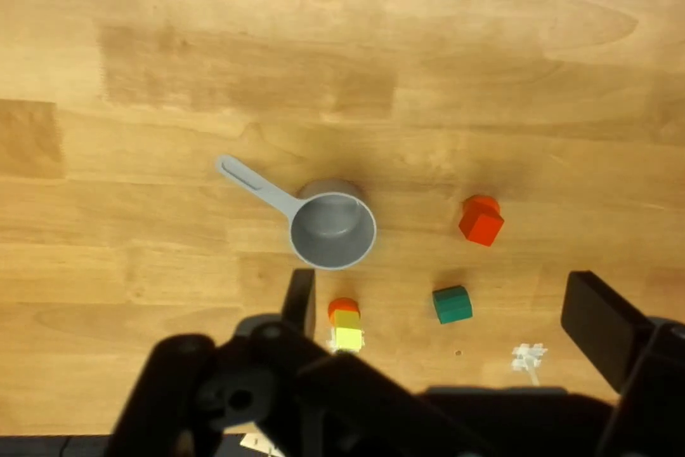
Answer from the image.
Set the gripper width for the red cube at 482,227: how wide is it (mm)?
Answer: 45 millimetres.
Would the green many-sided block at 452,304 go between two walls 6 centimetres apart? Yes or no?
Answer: Yes.
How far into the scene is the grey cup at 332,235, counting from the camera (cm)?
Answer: 51.9 centimetres.
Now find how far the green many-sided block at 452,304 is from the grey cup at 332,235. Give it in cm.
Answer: 16.4 centimetres.
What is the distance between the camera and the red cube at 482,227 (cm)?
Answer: 47.3 centimetres.
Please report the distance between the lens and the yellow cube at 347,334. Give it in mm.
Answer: 520 millimetres.
